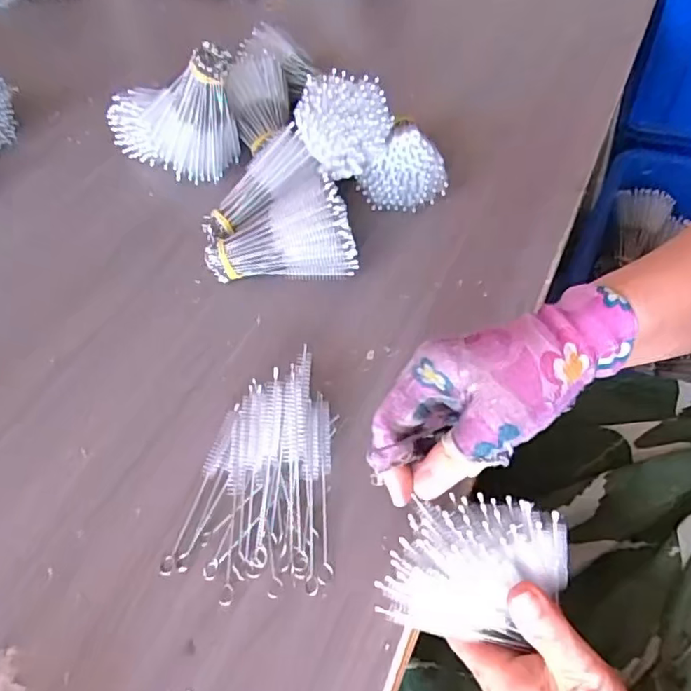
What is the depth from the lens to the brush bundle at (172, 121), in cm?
56.7
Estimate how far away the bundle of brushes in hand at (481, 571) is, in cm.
28.7
